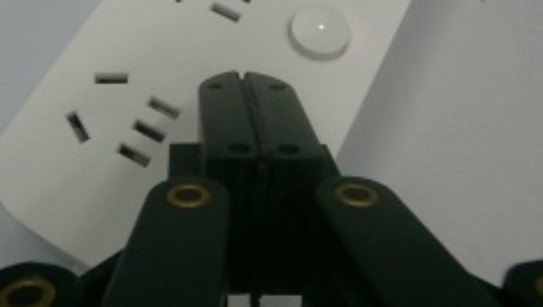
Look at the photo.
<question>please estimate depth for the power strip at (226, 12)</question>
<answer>The power strip at (226, 12) sits about 13 cm away.</answer>
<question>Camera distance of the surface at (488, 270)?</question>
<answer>It's about 14 cm away.</answer>
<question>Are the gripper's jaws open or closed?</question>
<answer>Closed, or very nearly so.</answer>
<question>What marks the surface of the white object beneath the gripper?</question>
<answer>It has several dark, narrow rectangular slots set at different angles.</answer>
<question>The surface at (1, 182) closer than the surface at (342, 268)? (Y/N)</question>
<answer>N</answer>
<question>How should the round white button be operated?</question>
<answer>Press it gently with closed fingertips.</answer>
